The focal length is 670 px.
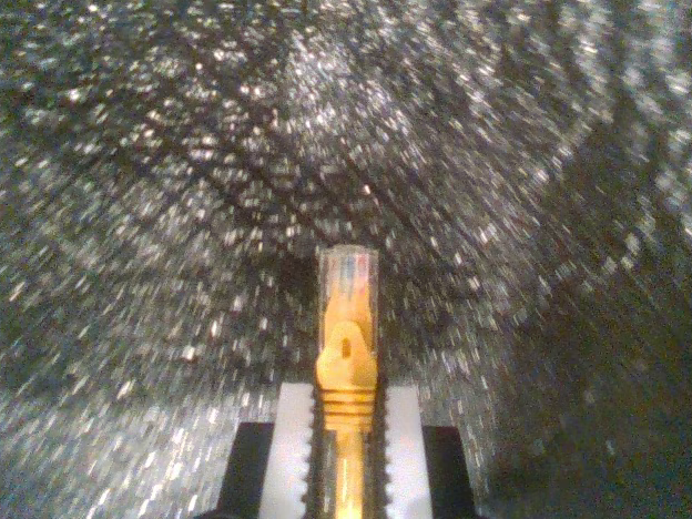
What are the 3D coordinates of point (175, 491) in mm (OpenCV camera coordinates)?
(-45, 62, 183)

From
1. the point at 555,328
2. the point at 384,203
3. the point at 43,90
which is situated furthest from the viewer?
the point at 555,328

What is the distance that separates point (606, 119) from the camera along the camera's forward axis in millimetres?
174

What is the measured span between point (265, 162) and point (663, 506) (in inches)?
6.97

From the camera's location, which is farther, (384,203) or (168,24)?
(384,203)

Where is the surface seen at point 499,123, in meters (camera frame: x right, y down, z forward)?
(0.038, -0.034, 0.168)

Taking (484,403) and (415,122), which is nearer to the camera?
(415,122)

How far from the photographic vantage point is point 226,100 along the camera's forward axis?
0.152 meters

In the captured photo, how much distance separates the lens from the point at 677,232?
191mm

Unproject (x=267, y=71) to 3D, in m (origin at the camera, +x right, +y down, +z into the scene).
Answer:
(-0.017, -0.042, 0.152)

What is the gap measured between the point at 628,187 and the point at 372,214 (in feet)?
0.235

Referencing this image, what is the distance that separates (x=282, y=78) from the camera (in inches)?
6.01

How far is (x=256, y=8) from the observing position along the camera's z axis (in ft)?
0.480

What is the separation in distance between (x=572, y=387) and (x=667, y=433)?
4.2 centimetres

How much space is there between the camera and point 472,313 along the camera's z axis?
186mm

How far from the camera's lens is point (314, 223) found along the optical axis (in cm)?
16.7

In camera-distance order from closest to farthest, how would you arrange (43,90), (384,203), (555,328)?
(43,90)
(384,203)
(555,328)

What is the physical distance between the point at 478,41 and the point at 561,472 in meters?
0.134

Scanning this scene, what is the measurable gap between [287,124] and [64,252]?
0.059 metres

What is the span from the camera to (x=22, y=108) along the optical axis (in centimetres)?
14.4

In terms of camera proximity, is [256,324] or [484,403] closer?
[256,324]

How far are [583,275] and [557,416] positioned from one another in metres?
0.045

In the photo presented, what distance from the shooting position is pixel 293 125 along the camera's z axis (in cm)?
15.7
